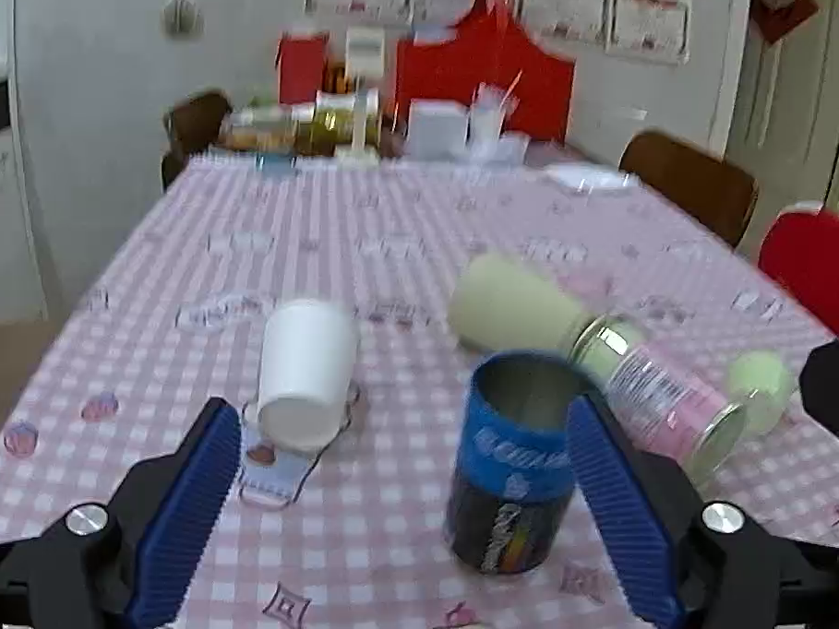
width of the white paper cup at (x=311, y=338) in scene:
5.9 cm.
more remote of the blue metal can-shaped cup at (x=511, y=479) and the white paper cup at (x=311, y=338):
The white paper cup.
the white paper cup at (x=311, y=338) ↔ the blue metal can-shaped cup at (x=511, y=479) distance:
17.8 cm.
